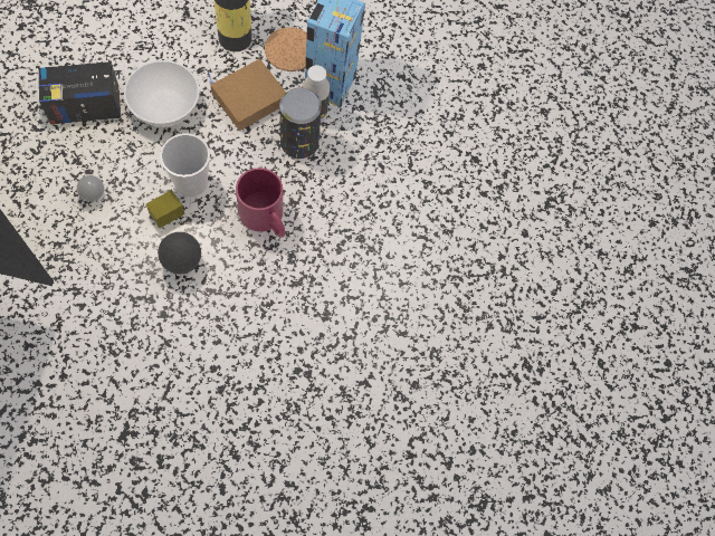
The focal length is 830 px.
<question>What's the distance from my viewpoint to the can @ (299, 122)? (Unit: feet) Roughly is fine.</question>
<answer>The camera is 4 feet from the can @ (299, 122).</answer>
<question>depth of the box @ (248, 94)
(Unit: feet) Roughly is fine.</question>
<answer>Looks like 5 feet.</answer>
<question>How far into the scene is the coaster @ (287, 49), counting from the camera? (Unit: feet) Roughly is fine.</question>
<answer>Estimated at 5 feet.</answer>
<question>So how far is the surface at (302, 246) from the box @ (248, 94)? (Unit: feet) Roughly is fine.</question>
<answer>That's roughly 1 foot.</answer>
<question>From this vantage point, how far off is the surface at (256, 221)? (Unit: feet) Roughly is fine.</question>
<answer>I'd estimate 4 feet.</answer>
